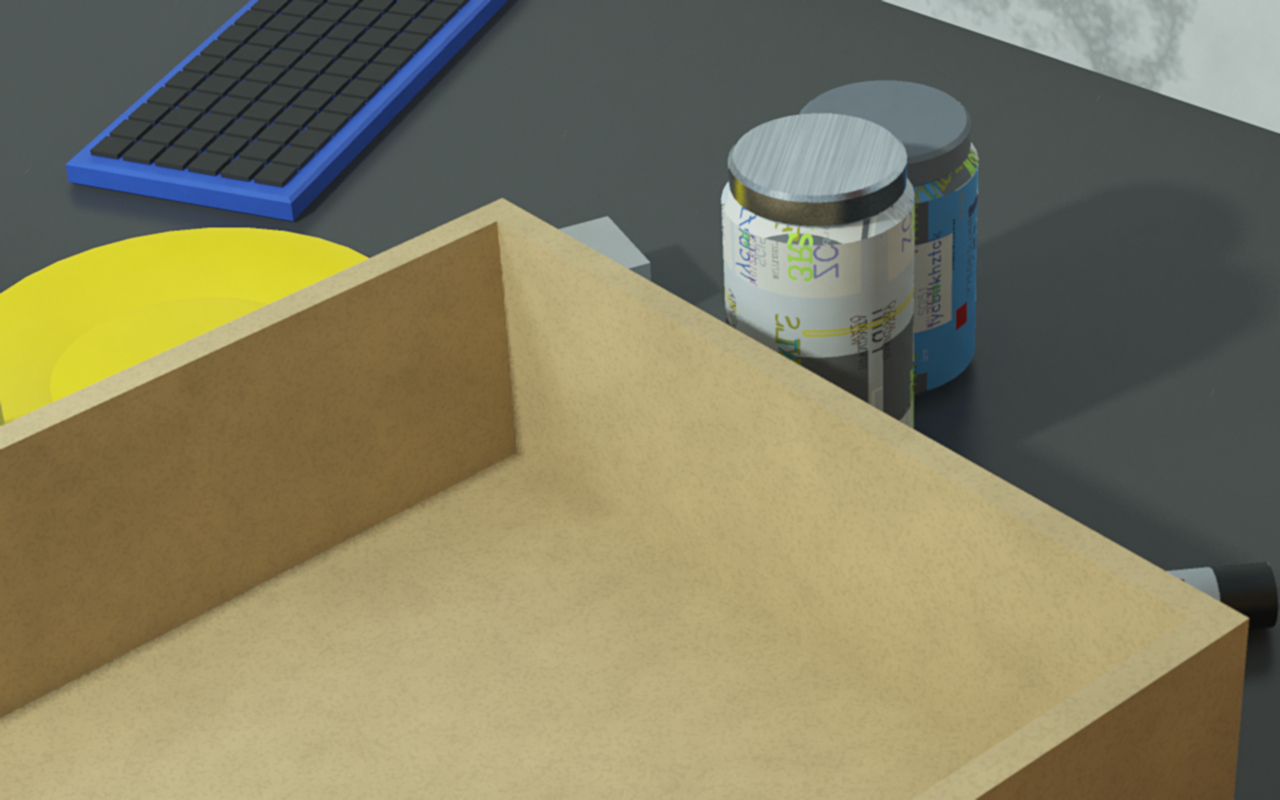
Depth estimate for the jar located at [825, 252], please. Answer: 1.19 metres.
How far is pixel [376, 566] from the jar located at [825, 252]? Answer: 0.23 metres.
Distance of the keyboard located at [278, 102] from the lens? Answer: 1.56 metres.
Distance to pixel [219, 181] exceeds distance to pixel [383, 397] by how much? Answer: 0.26 metres.
Pixel [35, 172]: more than 0.8 metres from the lens or not? Answer: Yes.
